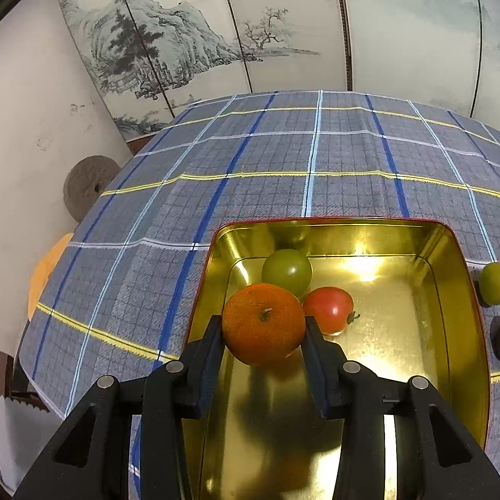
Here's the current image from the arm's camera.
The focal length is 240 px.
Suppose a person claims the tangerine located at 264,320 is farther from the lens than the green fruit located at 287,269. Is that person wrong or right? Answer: wrong
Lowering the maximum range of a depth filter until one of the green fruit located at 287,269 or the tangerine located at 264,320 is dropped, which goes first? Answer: the green fruit
